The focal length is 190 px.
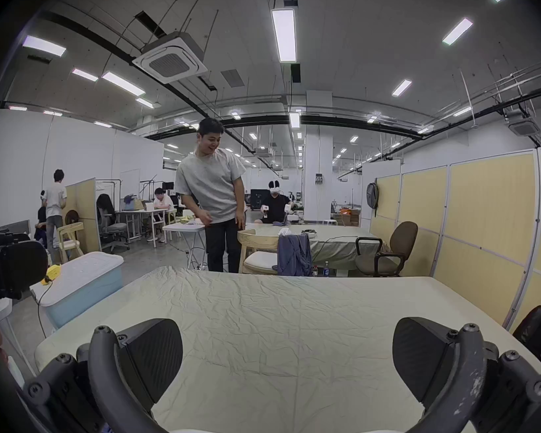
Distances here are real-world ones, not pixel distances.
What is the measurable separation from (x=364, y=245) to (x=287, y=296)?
4.814 ft

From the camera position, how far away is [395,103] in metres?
5.67

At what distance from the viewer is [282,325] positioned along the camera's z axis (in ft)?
2.16

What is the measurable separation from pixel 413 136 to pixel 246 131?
6961mm

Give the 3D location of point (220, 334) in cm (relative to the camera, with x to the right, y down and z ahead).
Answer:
(-19.9, 43.6, 59.5)

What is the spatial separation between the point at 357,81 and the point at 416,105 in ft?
9.61

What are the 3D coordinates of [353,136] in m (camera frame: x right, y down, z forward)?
(3.491, -3.550, 7.131)

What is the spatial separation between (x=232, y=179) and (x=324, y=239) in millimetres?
1250

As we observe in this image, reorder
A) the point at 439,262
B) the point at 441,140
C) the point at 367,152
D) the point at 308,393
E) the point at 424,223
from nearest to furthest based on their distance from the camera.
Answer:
the point at 308,393, the point at 439,262, the point at 424,223, the point at 441,140, the point at 367,152

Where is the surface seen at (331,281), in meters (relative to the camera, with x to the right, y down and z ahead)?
(0.362, 0.393, 1.043)

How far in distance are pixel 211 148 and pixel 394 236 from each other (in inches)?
77.02

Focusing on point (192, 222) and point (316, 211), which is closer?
point (192, 222)

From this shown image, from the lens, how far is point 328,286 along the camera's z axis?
0.99m

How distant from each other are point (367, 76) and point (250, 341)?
730.9 cm

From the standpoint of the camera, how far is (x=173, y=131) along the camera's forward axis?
664.0 centimetres

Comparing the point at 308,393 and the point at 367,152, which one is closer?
the point at 308,393

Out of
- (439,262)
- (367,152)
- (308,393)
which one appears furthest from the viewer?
(367,152)

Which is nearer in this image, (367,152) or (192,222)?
(192,222)

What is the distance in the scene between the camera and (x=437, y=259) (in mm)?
1224

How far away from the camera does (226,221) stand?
1.66 m

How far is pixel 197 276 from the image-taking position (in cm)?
110.6

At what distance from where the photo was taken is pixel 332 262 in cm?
206.7

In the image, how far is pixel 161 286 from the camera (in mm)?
920
